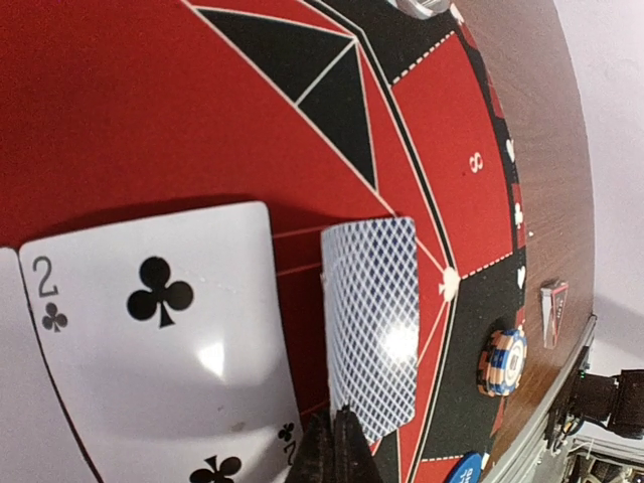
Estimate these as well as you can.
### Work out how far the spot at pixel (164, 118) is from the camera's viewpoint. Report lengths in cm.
Roughly 7 centimeters.

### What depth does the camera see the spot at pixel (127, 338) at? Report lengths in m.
It's about 0.06 meters away.

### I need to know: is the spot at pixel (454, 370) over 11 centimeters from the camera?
yep

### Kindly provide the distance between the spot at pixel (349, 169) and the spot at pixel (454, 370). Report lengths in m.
roughly 0.11 meters

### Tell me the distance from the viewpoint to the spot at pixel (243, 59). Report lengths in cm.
8 centimeters.

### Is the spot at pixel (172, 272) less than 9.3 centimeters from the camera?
yep

